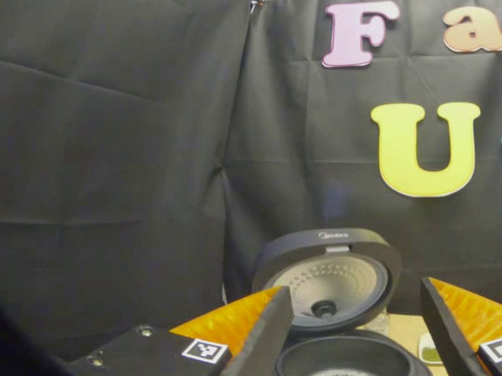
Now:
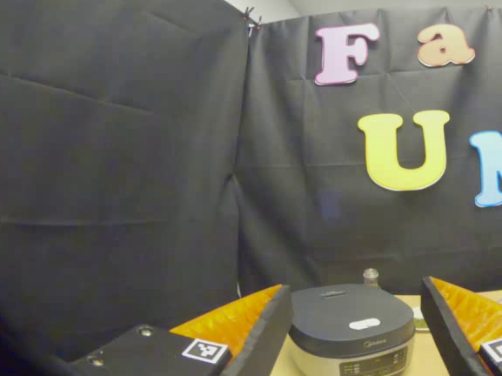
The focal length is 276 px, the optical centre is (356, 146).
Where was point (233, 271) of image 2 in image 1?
[217, 282]
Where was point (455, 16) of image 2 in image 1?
[485, 0]
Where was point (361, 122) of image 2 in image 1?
[375, 112]
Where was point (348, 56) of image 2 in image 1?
[362, 35]
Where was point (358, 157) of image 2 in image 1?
[369, 155]
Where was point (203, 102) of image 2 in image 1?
[191, 83]
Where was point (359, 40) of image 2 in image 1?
[376, 19]
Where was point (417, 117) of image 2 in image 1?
[441, 109]
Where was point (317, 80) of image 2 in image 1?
[326, 62]
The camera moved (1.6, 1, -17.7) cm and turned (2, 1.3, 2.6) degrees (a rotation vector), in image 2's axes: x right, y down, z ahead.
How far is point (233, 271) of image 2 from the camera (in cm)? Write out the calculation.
In image 1: (217, 282)
Lens distortion: too large to triangulate
Estimated depth ≈ 99.4 cm
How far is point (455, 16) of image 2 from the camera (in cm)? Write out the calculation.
In image 1: (485, 0)
Lens distortion: too large to triangulate
Estimated depth ≈ 118.6 cm
